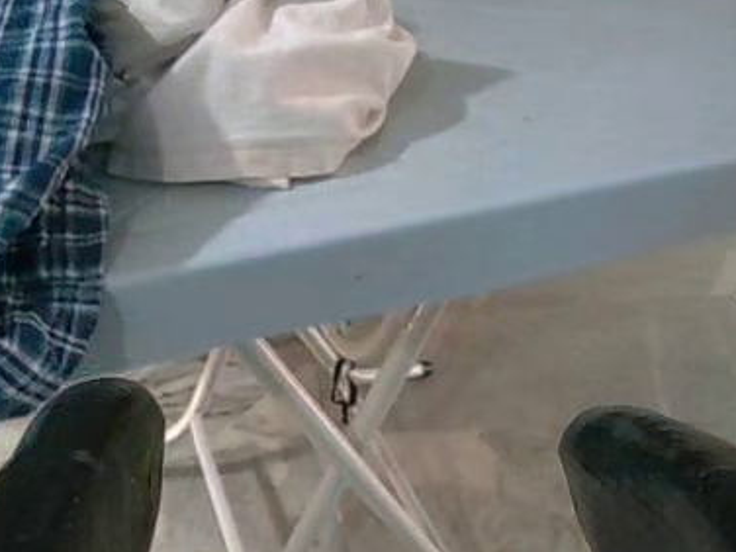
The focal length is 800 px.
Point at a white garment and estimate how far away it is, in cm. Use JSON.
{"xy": [261, 51], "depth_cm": 33.9}
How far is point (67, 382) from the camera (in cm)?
29.6
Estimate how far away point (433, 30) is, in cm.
50.1
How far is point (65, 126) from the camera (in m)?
0.288
